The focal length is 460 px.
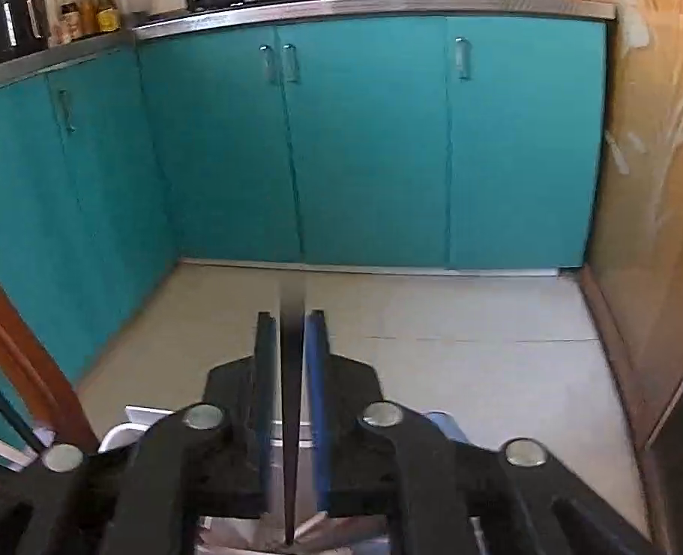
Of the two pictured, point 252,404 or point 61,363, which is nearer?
point 252,404

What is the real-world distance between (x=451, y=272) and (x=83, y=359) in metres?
1.057

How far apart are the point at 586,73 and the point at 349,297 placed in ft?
2.896

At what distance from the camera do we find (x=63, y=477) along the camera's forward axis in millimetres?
63

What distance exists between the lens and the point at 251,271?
144.7cm

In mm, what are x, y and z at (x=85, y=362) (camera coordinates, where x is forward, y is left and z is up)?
(1025, 631, -234)

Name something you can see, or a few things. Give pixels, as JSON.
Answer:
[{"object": "thin dark chopstick", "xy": [290, 442]}]

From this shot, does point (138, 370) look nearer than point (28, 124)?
No

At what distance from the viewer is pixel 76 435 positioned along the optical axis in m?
0.350

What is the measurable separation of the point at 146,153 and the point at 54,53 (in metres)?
0.460

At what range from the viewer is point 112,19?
1.327m

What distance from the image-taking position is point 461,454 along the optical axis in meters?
0.080

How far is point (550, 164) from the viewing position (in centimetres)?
110.0

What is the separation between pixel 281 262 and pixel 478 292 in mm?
604

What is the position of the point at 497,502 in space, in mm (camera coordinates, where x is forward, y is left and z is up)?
(71, -28, -40)

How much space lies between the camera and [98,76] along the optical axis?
960 mm

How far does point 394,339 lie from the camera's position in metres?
1.163
